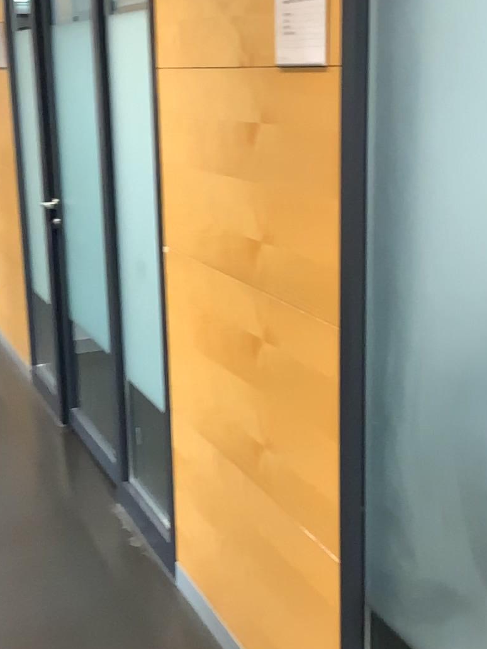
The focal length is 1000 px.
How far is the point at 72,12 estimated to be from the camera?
320 centimetres

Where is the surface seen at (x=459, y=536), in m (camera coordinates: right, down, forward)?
(0.36, 0.36, 1.71)

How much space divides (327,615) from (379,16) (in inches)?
50.6

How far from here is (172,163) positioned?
2464mm

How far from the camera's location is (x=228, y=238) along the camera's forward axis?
2.42 m

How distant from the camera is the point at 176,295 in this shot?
2607 millimetres

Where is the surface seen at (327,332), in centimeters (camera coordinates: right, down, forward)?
(17, 2, 208)

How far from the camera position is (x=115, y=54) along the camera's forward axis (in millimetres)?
2797

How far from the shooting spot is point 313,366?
2.14m

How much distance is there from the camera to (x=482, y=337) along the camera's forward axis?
1.56m

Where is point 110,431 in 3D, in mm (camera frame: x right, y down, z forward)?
(-507, 409, 3821)

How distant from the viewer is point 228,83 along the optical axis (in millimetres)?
2290

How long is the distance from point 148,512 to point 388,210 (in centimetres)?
193

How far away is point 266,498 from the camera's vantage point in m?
2.32

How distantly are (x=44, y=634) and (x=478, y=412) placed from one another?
175 cm
